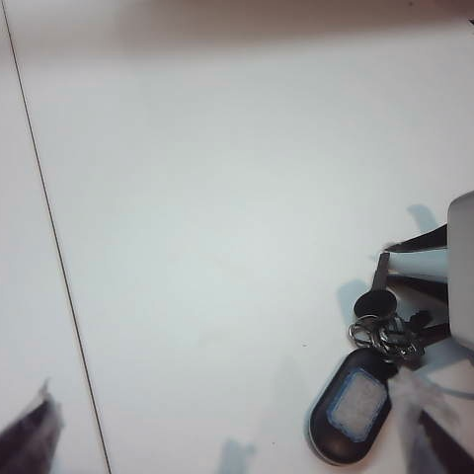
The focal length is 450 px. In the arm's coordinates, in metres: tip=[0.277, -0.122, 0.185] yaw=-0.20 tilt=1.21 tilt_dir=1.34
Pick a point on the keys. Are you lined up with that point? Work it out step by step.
Keys: pixel (382, 330)
Spot straight below the gripper: below the image
Offset right in the image ≈ 0.095 m
Offset up in the image ≈ 0.108 m
Image right, in the arm's axes = (cos(yaw), sin(yaw)) = (cos(-0.20), sin(-0.20)) = (0.980, -0.199)
Image up, in the arm's axes = (-sin(yaw), cos(yaw)) = (0.199, 0.980)
Move = offset right · image right + offset up · image up = 0.095 · (0.980, -0.199) + 0.108 · (0.199, 0.980) = (0.115, 0.087) m
Goal = tip + move = (0.277, -0.122) + (0.115, 0.087) = (0.392, -0.035) m
Length of the move = √(0.115² + 0.087²) = 0.144 m
Lined up (within 0.02 m)? 0.144 ≥ 0.02, so no
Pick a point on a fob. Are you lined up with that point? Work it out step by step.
Fob: pixel (355, 409)
Spot straight below the gripper: below the image
Offset right in the image ≈ 0.069 m
Offset up in the image ≈ 0.055 m
Image right, in the arm's axes = (cos(yaw), sin(yaw)) = (cos(-0.20), sin(-0.20)) = (0.980, -0.199)
Image up, in the arm's axes = (-sin(yaw), cos(yaw)) = (0.199, 0.980)
Move = offset right · image right + offset up · image up = 0.069 · (0.980, -0.199) + 0.055 · (0.199, 0.980) = (0.079, 0.040) m
Goal = tip + move = (0.277, -0.122) + (0.079, 0.040) = (0.356, -0.082) m
Length of the move = √(0.079² + 0.040²) = 0.089 m
Lined up (within 0.02 m)? 0.089 ≥ 0.02, so no
